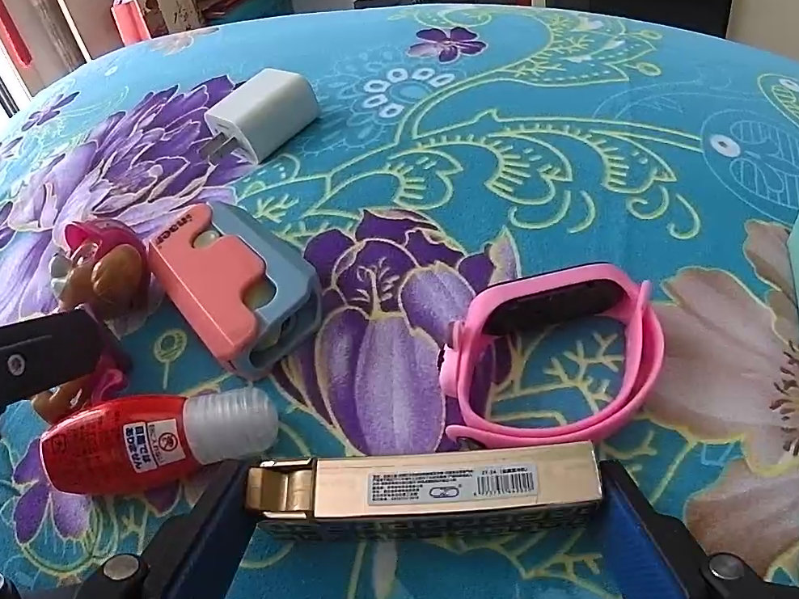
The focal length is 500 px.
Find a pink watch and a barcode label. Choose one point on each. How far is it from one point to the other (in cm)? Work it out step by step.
Pink watch: at (522, 306), depth: about 13.4 cm
Barcode label: at (490, 481), depth: about 10.3 cm
Offset across the image: about 4.1 cm
Depth offset = 13.4 - 10.3 = 3.1 cm
Straight-line distance = sqrt(offset across the image^2 + depth offset^2) = sqrt(4.1^2 + 3.1^2) = 5.1 cm
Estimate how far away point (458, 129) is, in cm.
20.0
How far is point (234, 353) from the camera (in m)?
0.135
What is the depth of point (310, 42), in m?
0.278
